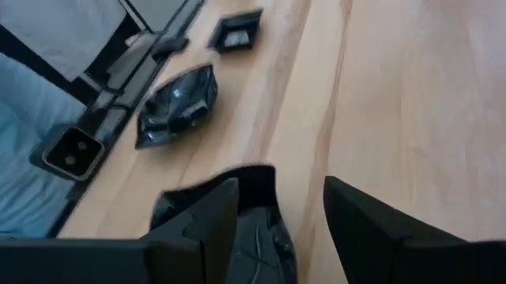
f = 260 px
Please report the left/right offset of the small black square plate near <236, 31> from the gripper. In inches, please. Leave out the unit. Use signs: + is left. +1.3
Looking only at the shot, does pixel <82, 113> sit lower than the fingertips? no
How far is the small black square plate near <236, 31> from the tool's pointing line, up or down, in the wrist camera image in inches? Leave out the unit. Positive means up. +3.0
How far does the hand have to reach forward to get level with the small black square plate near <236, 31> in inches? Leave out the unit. 9.7
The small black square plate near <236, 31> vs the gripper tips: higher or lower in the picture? higher
